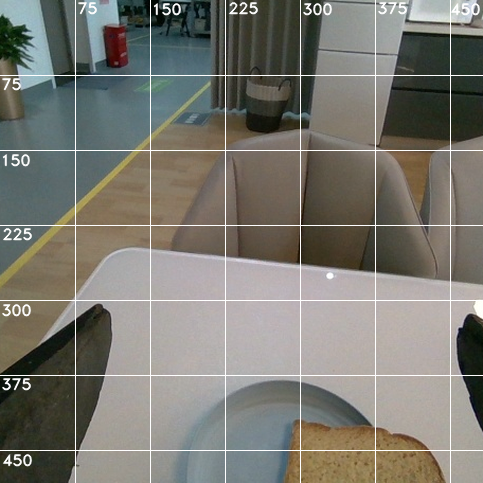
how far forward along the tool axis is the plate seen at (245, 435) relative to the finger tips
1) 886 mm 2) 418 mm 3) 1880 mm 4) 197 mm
4) 197 mm
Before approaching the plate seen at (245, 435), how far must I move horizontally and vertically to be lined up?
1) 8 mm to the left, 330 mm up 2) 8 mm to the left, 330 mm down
2) 8 mm to the left, 330 mm down
